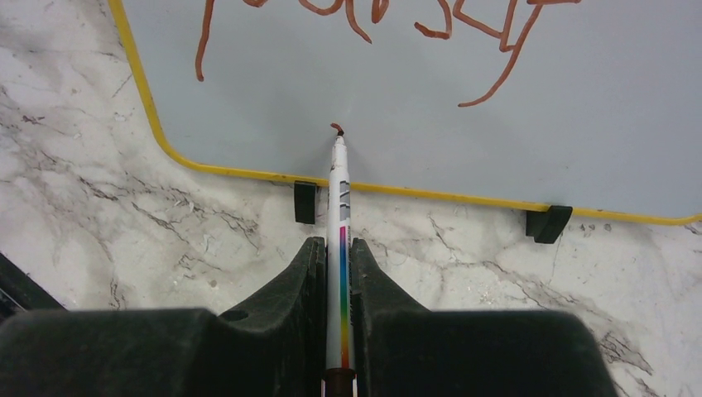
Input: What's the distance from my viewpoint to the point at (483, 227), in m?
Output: I'd estimate 0.251 meters.
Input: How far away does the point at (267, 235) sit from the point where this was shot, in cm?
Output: 24.2 centimeters or so.
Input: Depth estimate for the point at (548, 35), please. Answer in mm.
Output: Approximately 155 millimeters.
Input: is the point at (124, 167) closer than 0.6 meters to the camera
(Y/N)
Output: Y
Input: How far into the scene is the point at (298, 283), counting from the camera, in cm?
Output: Maybe 9.4 centimeters.
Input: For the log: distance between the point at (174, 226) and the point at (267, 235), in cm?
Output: Roughly 6.3 centimeters.
